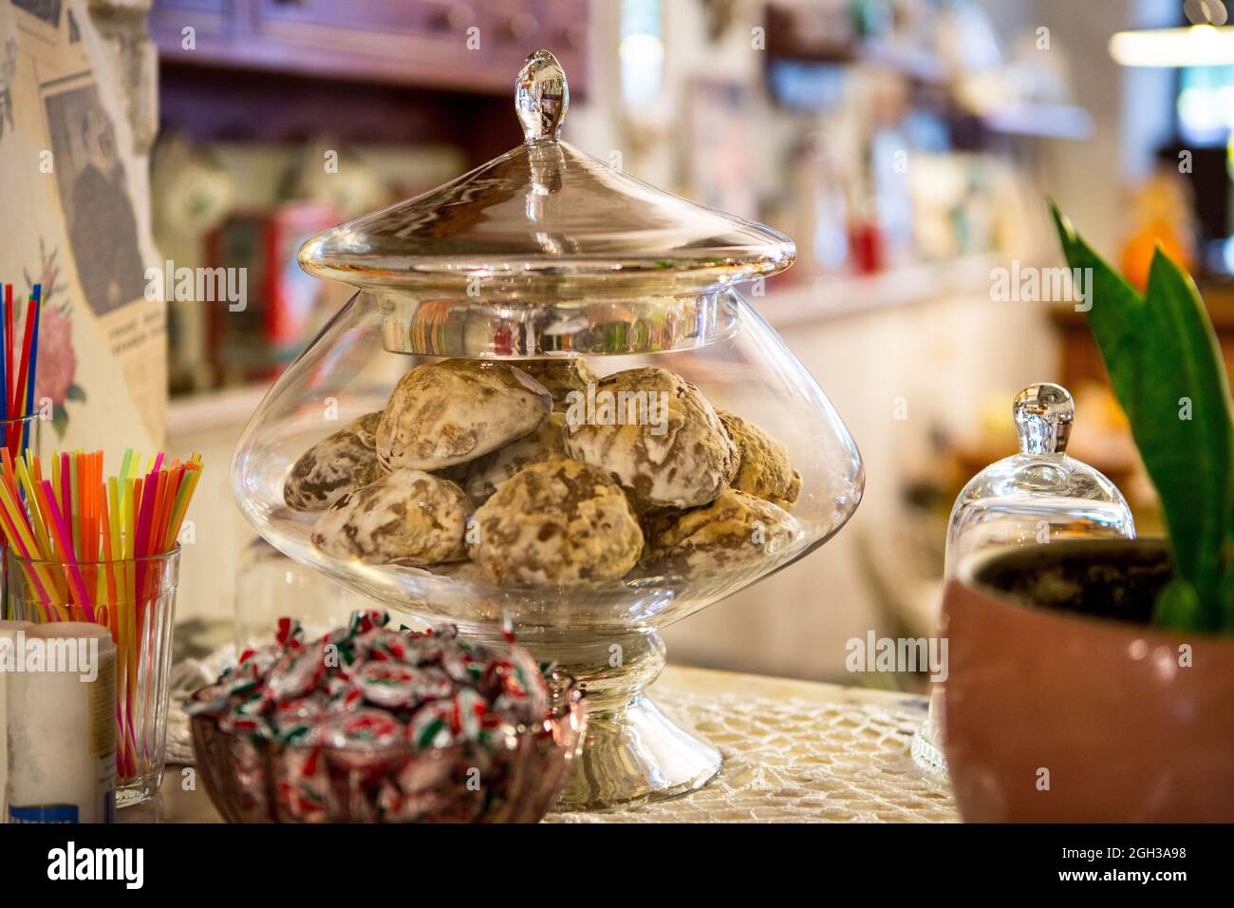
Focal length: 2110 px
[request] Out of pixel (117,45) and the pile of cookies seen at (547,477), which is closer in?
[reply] pile of cookies seen at (547,477)
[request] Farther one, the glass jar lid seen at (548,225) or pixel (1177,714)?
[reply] glass jar lid seen at (548,225)
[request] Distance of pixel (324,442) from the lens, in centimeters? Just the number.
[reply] 98.8
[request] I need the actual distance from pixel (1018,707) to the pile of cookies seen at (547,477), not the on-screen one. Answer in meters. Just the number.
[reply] 0.227
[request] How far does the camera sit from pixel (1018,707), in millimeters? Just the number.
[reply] 807
